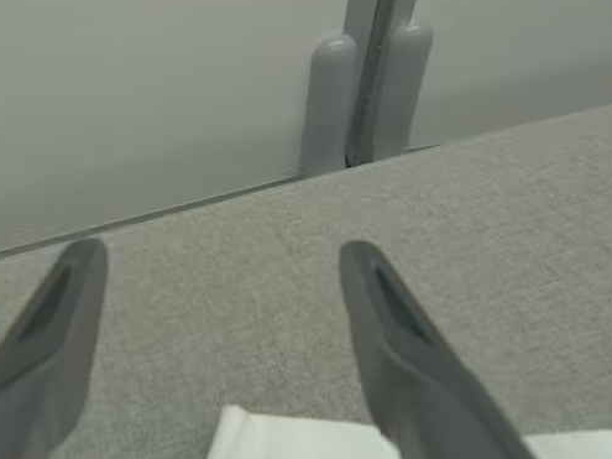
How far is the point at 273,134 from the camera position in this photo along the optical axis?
1.768 ft

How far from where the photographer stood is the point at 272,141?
1.791 feet

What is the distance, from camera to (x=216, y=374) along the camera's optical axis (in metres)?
0.18

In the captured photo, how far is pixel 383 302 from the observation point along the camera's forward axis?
9.1cm

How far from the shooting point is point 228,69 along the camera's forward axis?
1.546 feet

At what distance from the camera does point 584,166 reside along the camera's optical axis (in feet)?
0.80

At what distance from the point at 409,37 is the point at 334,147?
4.65 inches

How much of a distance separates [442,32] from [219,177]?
231mm

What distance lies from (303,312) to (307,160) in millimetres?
394

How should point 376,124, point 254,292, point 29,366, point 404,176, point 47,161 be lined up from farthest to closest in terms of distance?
1. point 376,124
2. point 47,161
3. point 404,176
4. point 254,292
5. point 29,366

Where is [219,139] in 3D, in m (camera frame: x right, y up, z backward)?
(-0.076, 0.078, -0.522)

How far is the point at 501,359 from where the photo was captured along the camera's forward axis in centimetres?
18.3

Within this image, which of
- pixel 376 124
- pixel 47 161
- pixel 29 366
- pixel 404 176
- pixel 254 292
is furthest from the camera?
pixel 376 124

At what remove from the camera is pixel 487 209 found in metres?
0.23

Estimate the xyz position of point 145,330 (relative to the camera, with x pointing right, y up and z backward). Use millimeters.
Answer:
(-50, -32, -185)

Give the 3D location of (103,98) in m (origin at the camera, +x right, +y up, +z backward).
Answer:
(-0.155, 0.101, -0.450)

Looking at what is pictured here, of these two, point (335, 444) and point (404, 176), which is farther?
point (404, 176)

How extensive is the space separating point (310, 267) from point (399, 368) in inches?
4.83

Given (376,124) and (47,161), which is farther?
(376,124)

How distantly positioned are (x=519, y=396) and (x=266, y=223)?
0.10 metres

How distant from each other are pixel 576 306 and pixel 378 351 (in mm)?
134

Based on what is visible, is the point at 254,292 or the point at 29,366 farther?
the point at 254,292

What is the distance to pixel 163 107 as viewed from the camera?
47.7 cm
